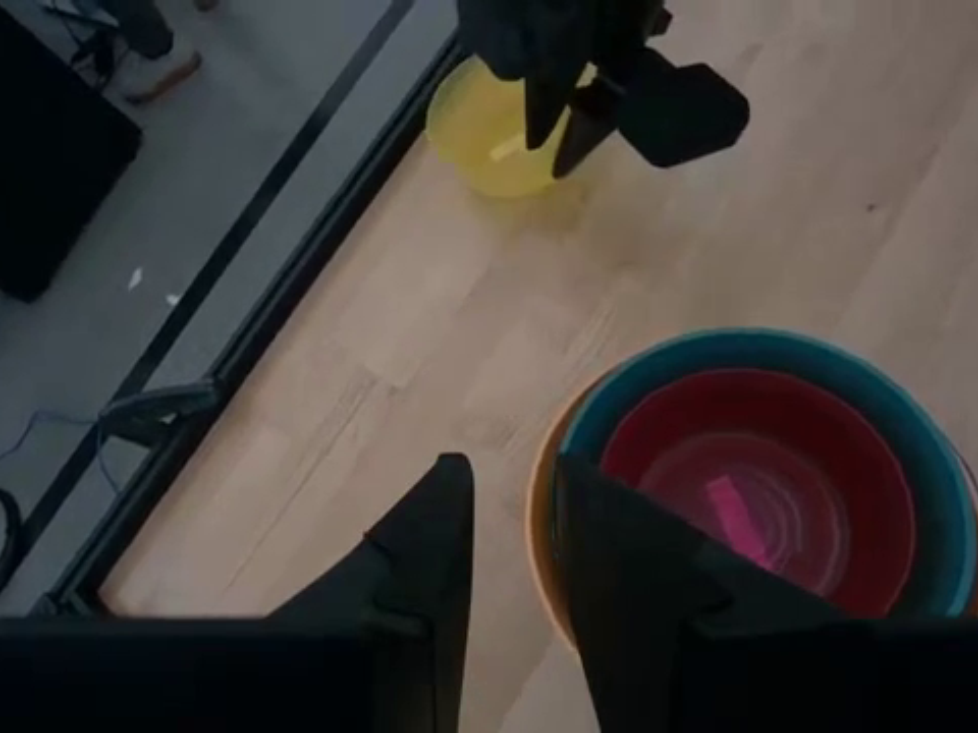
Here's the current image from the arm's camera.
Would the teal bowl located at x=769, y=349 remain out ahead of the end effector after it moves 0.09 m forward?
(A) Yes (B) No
(A)
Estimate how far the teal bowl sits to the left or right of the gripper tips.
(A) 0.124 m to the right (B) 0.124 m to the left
(A)
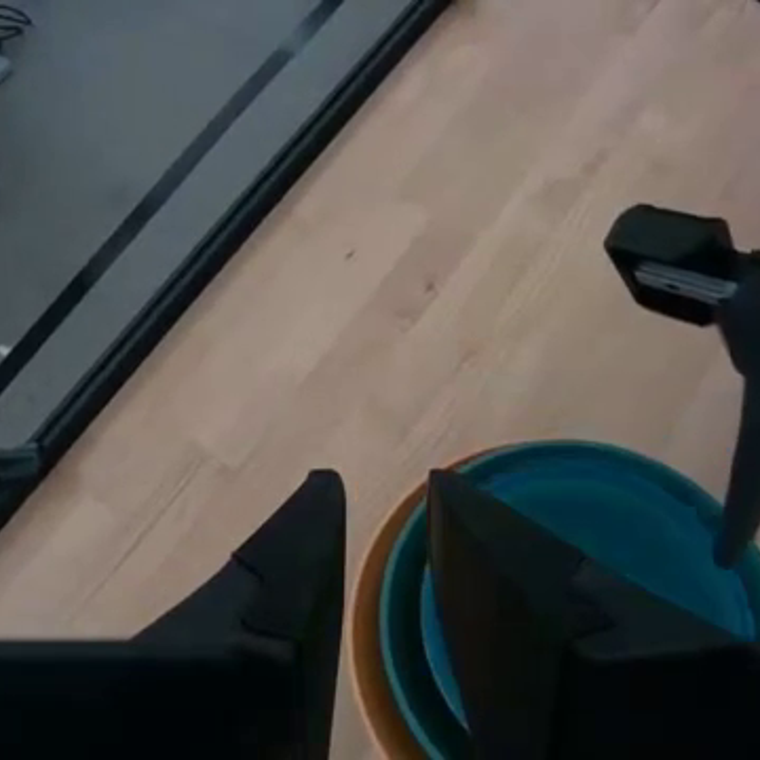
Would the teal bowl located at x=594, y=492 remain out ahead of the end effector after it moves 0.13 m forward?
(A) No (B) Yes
(B)
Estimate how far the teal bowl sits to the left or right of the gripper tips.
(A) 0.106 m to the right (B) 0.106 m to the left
(A)
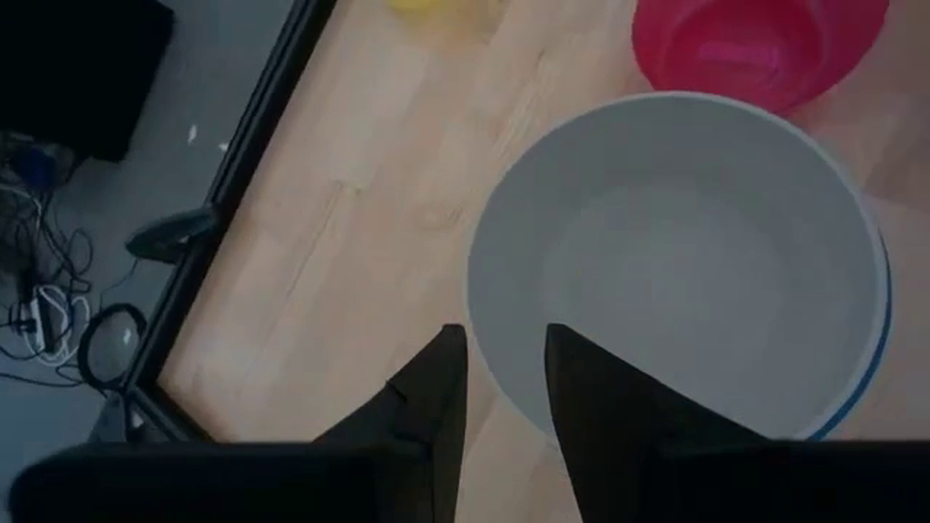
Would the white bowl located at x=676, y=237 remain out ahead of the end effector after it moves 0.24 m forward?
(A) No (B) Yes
(A)
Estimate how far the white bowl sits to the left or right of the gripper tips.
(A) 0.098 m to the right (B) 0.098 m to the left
(A)
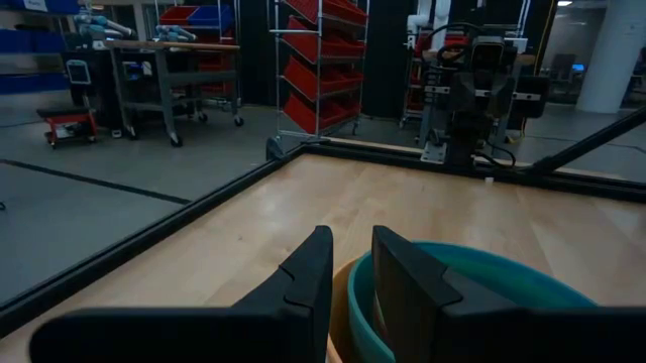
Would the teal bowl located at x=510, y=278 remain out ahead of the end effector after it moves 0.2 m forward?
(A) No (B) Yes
(A)
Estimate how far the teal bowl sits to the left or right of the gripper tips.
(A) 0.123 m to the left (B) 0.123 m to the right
(B)
